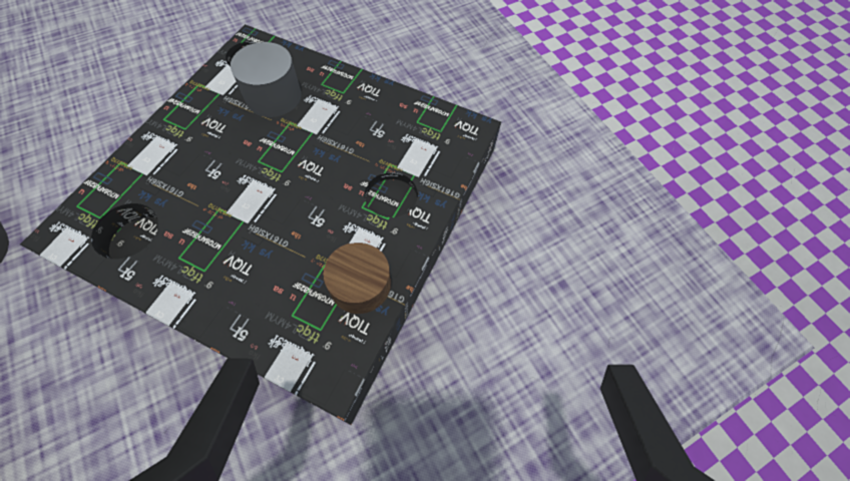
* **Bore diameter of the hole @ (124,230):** 3 cm
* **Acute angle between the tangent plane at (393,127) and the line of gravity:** 90 deg
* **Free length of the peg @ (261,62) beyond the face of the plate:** 2 cm
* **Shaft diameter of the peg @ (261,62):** 3 cm
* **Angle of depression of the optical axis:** 63 deg
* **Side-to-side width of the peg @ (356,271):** 3 cm
